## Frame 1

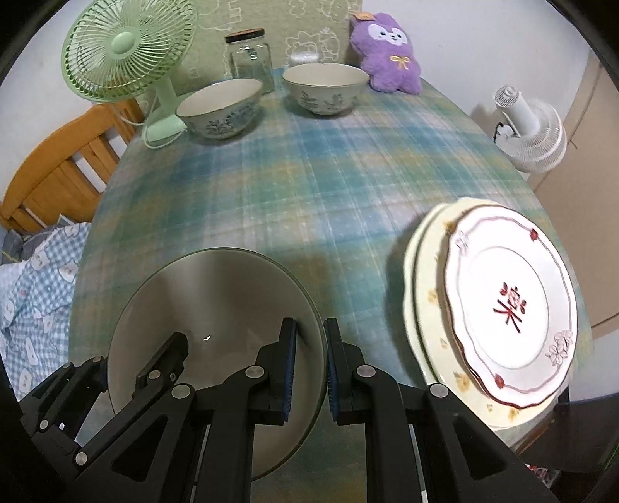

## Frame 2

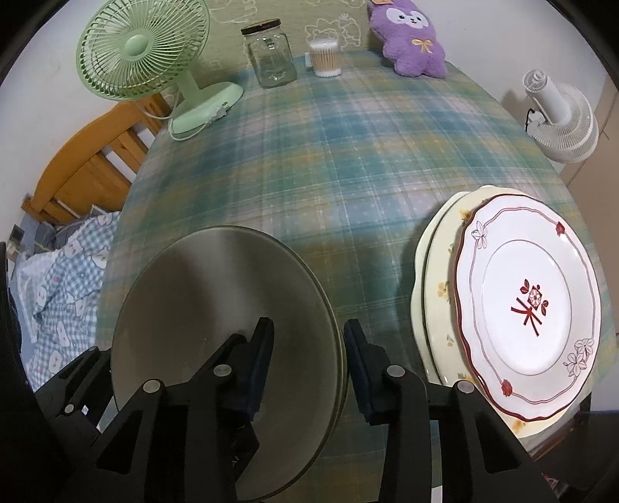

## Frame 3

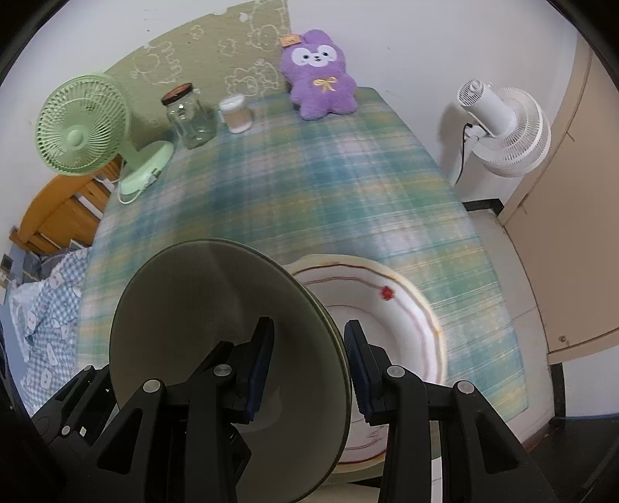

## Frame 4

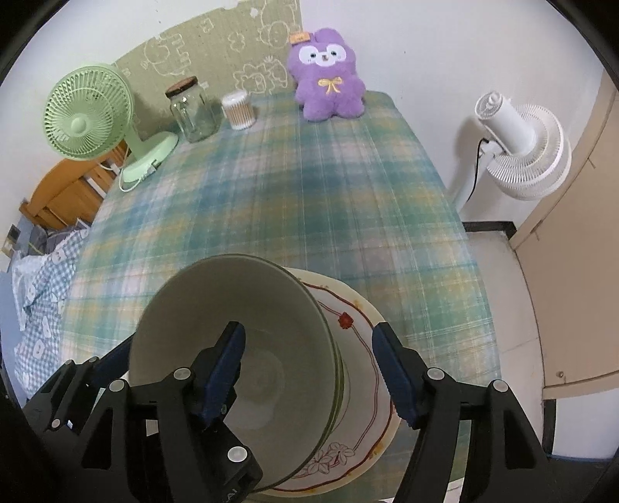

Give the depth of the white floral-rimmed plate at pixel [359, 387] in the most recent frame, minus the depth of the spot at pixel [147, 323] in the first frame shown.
4 cm

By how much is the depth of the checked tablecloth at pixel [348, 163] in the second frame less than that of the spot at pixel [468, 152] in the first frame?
4 cm

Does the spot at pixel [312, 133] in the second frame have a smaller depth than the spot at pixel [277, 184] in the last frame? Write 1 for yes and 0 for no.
1

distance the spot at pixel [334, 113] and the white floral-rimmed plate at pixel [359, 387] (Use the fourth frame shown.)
45 cm

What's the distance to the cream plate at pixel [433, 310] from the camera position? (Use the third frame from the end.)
13 cm

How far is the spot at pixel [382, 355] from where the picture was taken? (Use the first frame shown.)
17 cm

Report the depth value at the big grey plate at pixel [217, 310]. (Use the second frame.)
13 cm

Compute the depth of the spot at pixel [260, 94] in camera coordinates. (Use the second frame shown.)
36 cm

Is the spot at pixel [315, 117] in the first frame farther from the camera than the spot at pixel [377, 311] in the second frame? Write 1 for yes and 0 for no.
1

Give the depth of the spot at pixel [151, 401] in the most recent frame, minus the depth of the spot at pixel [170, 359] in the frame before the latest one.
-6 cm

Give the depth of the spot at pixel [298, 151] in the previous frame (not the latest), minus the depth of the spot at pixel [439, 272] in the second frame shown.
24 cm

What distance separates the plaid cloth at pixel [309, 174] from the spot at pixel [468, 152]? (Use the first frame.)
26 cm

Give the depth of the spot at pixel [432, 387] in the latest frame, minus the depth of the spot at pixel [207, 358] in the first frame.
-8 cm

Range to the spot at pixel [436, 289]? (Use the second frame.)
14 cm

